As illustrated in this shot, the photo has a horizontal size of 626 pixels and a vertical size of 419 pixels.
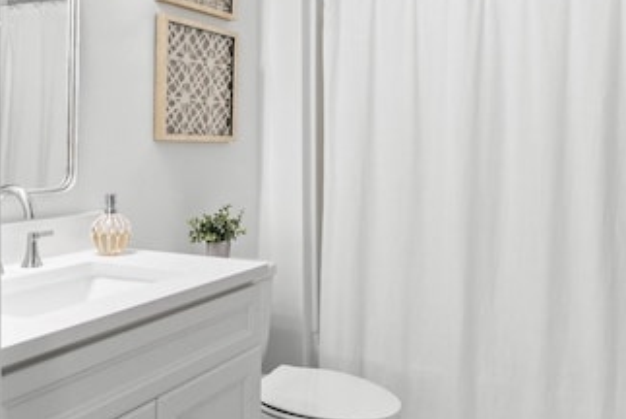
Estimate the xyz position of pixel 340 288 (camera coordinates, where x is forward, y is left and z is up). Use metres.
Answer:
(2.37, -0.10, -0.27)

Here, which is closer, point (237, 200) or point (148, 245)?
point (148, 245)

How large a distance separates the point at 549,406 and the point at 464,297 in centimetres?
41

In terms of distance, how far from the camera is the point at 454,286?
7.10ft

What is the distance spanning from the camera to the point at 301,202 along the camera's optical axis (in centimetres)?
241

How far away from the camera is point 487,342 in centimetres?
215

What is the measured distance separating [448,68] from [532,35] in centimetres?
28

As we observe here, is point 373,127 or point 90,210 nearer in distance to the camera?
point 90,210

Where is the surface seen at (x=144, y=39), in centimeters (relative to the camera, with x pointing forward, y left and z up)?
(189, 50, 50)

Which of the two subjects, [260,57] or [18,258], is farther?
[260,57]

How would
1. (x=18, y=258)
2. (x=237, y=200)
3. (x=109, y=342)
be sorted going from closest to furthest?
1. (x=109, y=342)
2. (x=18, y=258)
3. (x=237, y=200)

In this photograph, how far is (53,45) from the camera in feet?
5.31

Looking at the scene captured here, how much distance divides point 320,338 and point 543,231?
89cm

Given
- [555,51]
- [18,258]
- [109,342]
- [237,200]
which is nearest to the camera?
[109,342]

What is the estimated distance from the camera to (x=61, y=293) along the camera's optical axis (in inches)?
60.1

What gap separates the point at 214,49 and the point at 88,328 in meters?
1.33

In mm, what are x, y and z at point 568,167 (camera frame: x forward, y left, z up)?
(1985, -786, 132)

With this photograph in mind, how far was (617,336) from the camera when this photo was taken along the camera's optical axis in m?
1.97

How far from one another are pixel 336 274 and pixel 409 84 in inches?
28.6

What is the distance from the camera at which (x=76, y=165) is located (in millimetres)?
1711

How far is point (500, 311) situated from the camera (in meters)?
2.12

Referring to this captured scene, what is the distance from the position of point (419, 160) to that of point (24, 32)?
4.17 feet

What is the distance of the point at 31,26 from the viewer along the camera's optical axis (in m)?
1.57
